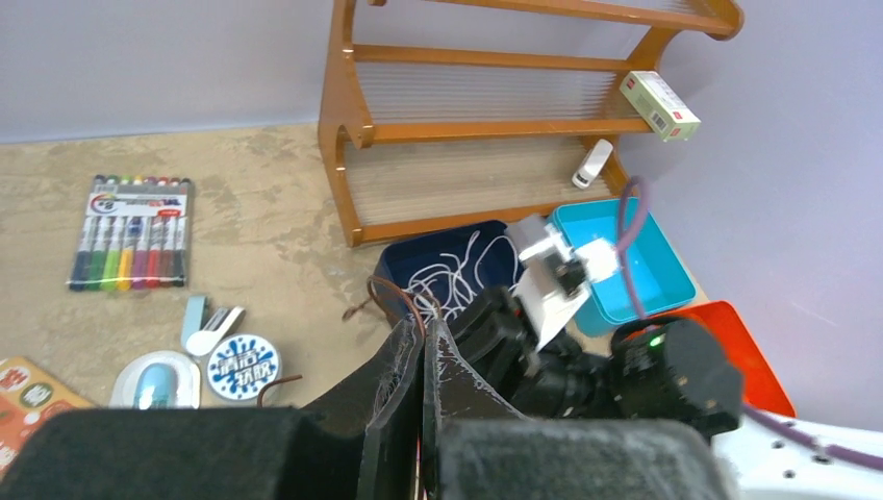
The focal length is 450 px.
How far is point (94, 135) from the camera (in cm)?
53.6
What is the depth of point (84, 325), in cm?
43.1
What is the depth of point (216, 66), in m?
0.52
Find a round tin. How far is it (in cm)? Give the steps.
Pixel: (244, 365)
Edges: (217, 345), (263, 386)
Span in pixels = √((263 - 217)² + (386 - 345)²) = 62 px
Actual span ≈ 5.5 cm
Distance from the camera = focal length × actual span / span in pixels = 450 × 5.5 / 62 = 39.9 cm
